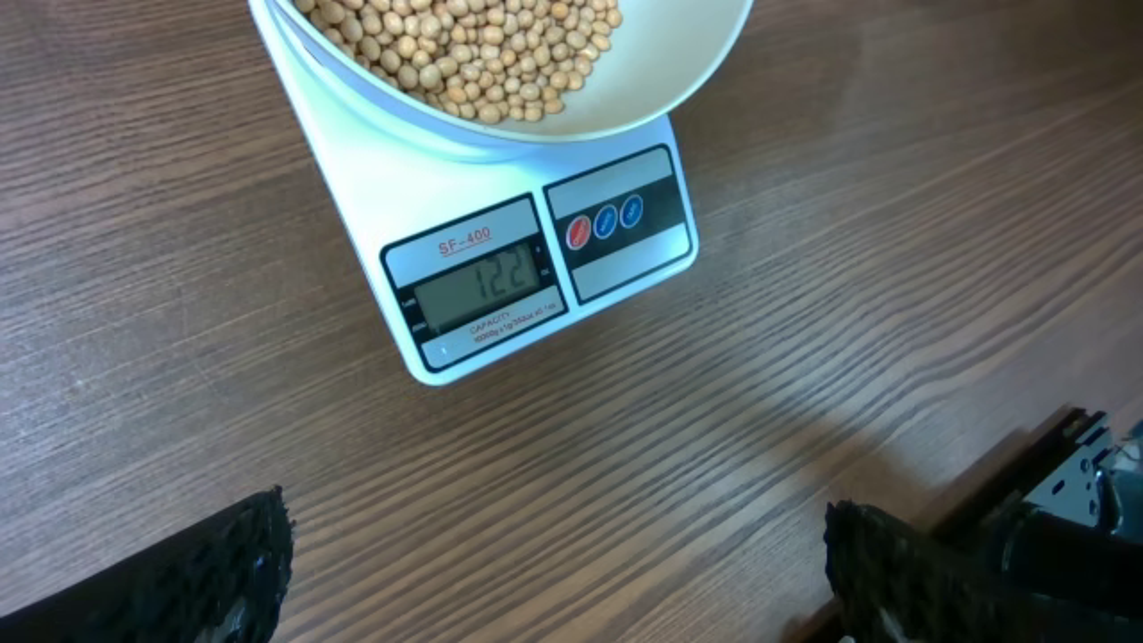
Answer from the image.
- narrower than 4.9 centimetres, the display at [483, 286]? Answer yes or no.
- Yes
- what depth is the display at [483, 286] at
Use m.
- ~0.243 metres
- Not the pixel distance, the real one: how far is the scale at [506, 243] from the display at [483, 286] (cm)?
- ~2.0 centimetres
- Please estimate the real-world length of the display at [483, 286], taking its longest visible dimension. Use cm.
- ~5.0 centimetres
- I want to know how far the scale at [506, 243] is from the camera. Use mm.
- ~243 millimetres
